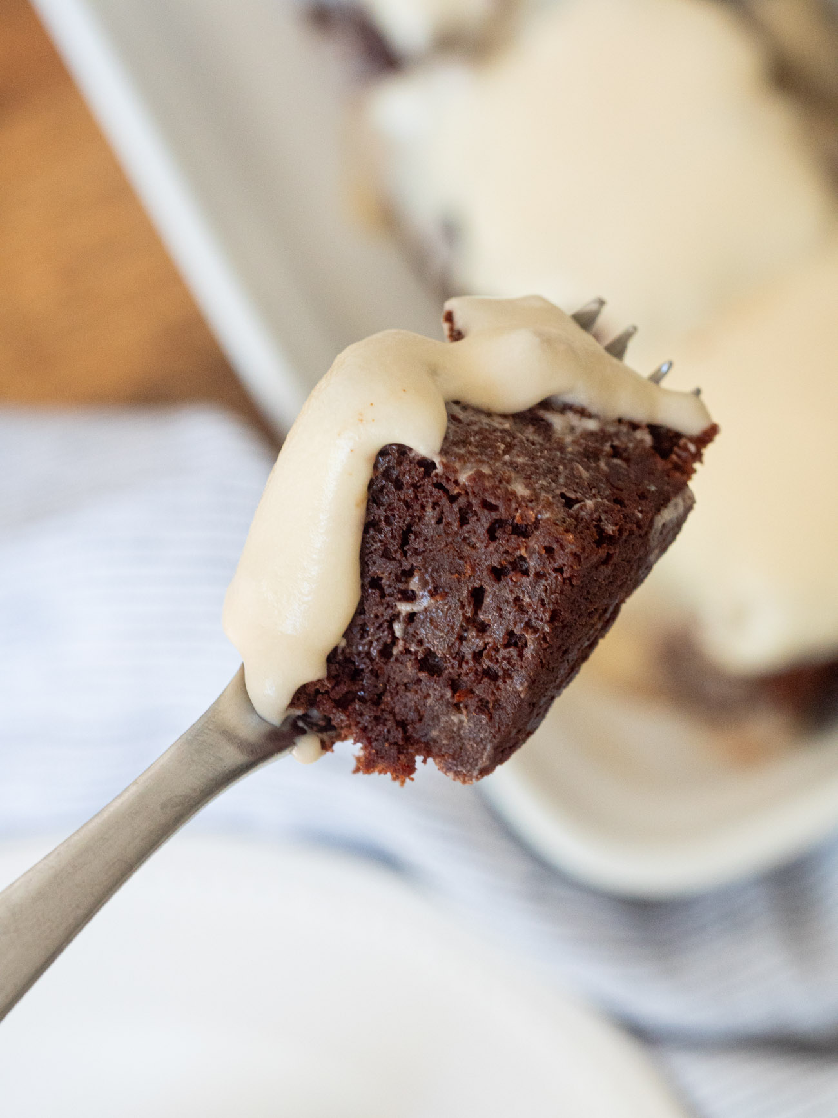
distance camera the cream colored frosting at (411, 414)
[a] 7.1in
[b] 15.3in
[a] 7.1in
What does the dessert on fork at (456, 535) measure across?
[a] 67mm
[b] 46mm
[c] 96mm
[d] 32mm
[b] 46mm
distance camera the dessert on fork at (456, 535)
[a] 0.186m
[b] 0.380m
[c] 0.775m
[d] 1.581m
[a] 0.186m
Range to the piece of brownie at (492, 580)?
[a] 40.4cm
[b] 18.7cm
[b] 18.7cm
